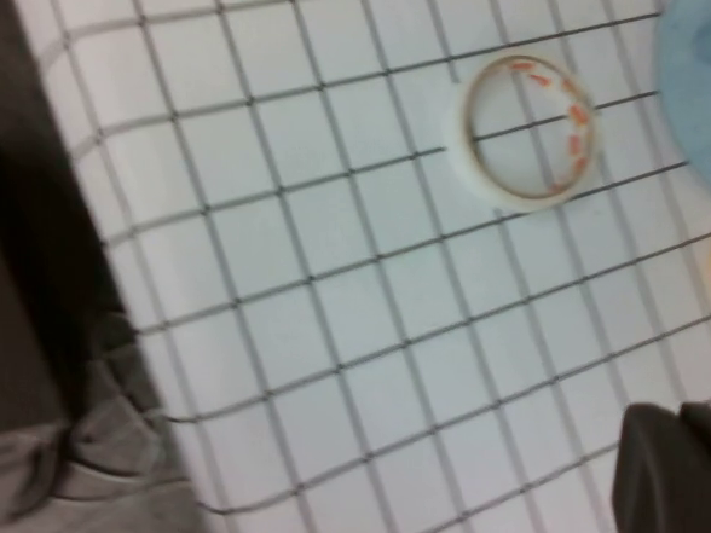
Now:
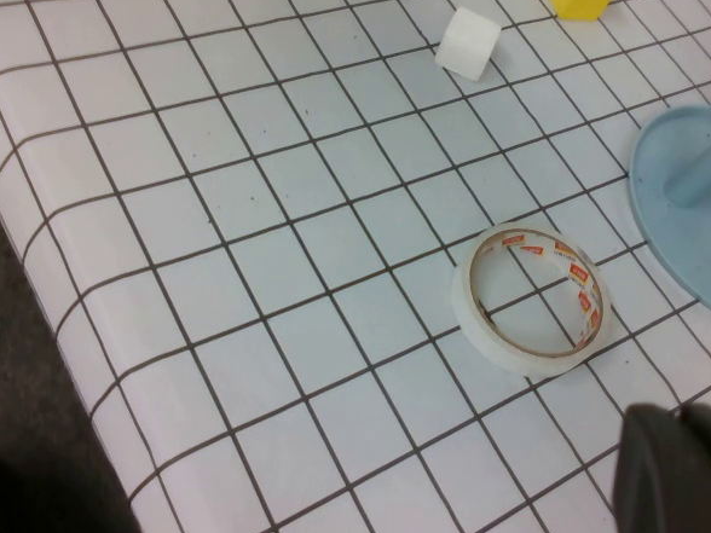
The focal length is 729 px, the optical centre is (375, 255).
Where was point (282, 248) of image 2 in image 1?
[281, 29]
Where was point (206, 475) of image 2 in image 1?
[175, 246]
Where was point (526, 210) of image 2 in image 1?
[545, 33]
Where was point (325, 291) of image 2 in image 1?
[317, 85]
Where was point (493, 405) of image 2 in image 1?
[459, 230]
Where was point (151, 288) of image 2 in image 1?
[140, 47]
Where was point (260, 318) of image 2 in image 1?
[247, 100]
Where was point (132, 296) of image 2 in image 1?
[119, 53]
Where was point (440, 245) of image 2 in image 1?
[446, 56]
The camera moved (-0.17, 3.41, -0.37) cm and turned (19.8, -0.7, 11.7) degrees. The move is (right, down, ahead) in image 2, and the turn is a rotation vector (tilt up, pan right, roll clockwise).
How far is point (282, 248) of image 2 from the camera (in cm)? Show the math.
In image 1: (281, 29)
Lens distortion: small
With the camera's turn undone = (281, 29) rotated by (-19.8, 0.7, -11.7) degrees = (277, 308)
Parallax in y = 308 - 248 = 60 px
Pixels from centre = 308 - 255 = 53 px
Depth = (focal length * move down - pixels from centre * move ahead) / parallax = (729 * 3.41 - 53 * (-0.37)) / 60 = (2485.89 - (-19.61)) / 60 = 2505.5 / 60 = 41.8 cm
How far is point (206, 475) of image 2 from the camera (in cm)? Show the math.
In image 1: (175, 246)
Lens distortion: small
With the camera's turn undone = (175, 246) rotated by (-19.8, 0.7, -11.7) degrees = (201, 549)
Parallax in y = 549 - 475 = 74 px
Pixels from centre = 549 - 255 = 294 px
Depth = (focal length * move down - pixels from centre * move ahead) / parallax = (729 * 3.41 - 294 * (-0.37)) / 74 = (2485.89 - (-108.78)) / 74 = 2594.67 / 74 = 35.1 cm
